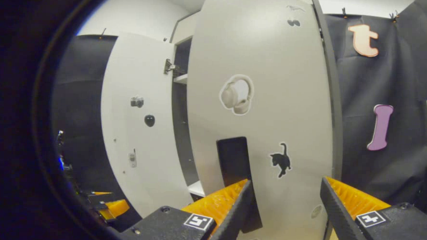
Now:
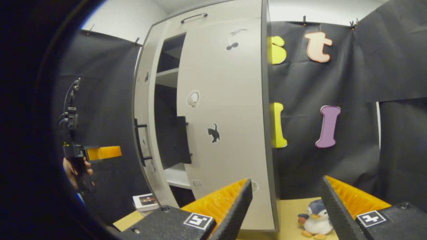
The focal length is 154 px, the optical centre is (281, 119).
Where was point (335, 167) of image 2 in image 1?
[384, 171]
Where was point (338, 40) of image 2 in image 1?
[383, 33]
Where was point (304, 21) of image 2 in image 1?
[345, 14]
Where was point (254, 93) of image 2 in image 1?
[323, 91]
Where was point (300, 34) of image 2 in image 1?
[343, 27]
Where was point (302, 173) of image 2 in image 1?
[350, 178]
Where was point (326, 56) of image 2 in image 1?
[374, 51]
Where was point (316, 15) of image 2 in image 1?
[355, 8]
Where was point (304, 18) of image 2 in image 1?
[343, 10]
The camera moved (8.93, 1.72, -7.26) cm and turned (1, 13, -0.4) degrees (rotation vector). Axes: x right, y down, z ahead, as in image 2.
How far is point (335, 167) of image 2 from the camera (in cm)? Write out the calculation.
In image 1: (384, 171)
Lens distortion: too large to triangulate
Estimated depth ≈ 94.4 cm
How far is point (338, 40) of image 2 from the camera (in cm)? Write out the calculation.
In image 1: (383, 33)
Lens distortion: too large to triangulate
Estimated depth ≈ 91.6 cm
